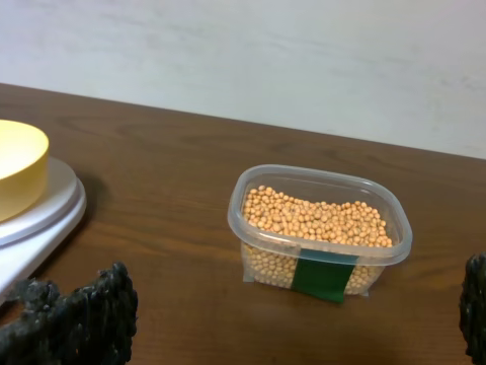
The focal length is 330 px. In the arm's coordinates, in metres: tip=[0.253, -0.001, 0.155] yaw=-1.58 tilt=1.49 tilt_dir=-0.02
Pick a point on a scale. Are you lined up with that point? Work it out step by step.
Scale: at (12, 244)
Where the gripper would land if it went straight down: below the picture
Offset right in the picture ≈ -0.212 m
Offset up in the picture ≈ 0.137 m
Picture right, in the arm's axes = (cos(yaw), sin(yaw)) = (cos(-1.58), sin(-1.58)) = (-0.009, -1.000)
Picture up, in the arm's axes = (-sin(yaw), cos(yaw)) = (1.000, -0.009)
Move = offset right × picture right + offset up × picture up = -0.212 × (-0.009, -1.000) + 0.137 × (1.000, -0.009) = (0.139, 0.211) m
Target = tip + move = (0.253, -0.001) + (0.139, 0.211) = (0.392, 0.210) m
Distance to move = √(0.139² + 0.211²) = 0.253 m
Lined up (within 0.02 m)? 0.253 ≥ 0.02, so no
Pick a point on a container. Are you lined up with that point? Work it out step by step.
Container: at (270, 248)
Where the gripper would land if it went straight down: below the picture
Offset right in the picture ≈ -0.004 m
Offset up in the picture ≈ 0.127 m
Picture right, in the arm's axes = (cos(yaw), sin(yaw)) = (cos(-1.58), sin(-1.58)) = (-0.009, -1.000)
Picture up, in the arm's axes = (-sin(yaw), cos(yaw)) = (1.000, -0.009)
Move = offset right × picture right + offset up × picture up = -0.004 × (-0.009, -1.000) + 0.127 × (1.000, -0.009) = (0.127, 0.003) m
Target = tip + move = (0.253, -0.001) + (0.127, 0.003) = (0.380, 0.002) m
Distance to move = √(0.127² + 0.003²) = 0.127 m
Lined up (within 0.02 m)? 0.127 ≥ 0.02, so no
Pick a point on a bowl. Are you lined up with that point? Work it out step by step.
Bowl: at (9, 143)
Where the gripper would land if it went straight down: below the picture
Offset right in the picture ≈ -0.259 m
Offset up in the picture ≈ 0.215 m
Picture right, in the arm's axes = (cos(yaw), sin(yaw)) = (cos(-1.58), sin(-1.58)) = (-0.009, -1.000)
Picture up, in the arm's axes = (-sin(yaw), cos(yaw)) = (1.000, -0.009)
Move = offset right × picture right + offset up × picture up = -0.259 × (-0.009, -1.000) + 0.215 × (1.000, -0.009) = (0.217, 0.257) m
Target = tip + move = (0.253, -0.001) + (0.217, 0.257) = (0.470, 0.256) m
Distance to move = √(0.217² + 0.257²) = 0.336 m
Lined up (within 0.02 m)? 0.336 ≥ 0.02, so no
